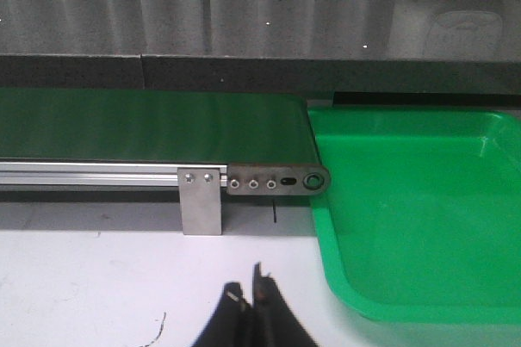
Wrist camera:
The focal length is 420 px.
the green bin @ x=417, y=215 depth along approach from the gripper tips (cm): 26.3
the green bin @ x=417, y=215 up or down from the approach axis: down
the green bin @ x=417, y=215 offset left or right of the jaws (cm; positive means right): 15.5
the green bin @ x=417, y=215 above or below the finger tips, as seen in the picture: above
